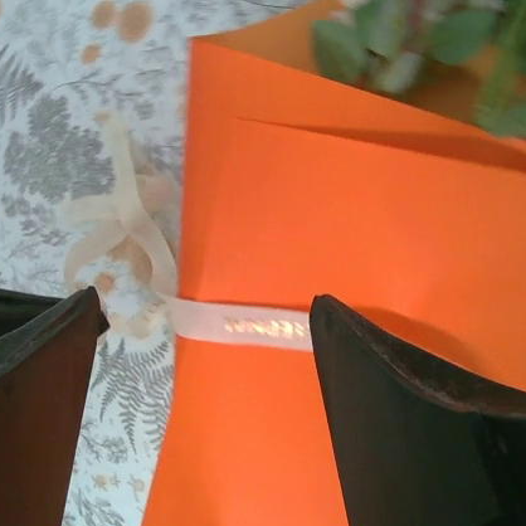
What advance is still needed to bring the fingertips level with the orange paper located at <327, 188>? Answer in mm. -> 132
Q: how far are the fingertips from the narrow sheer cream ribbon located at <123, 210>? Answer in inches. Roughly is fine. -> 12
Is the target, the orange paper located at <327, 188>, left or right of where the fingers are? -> right
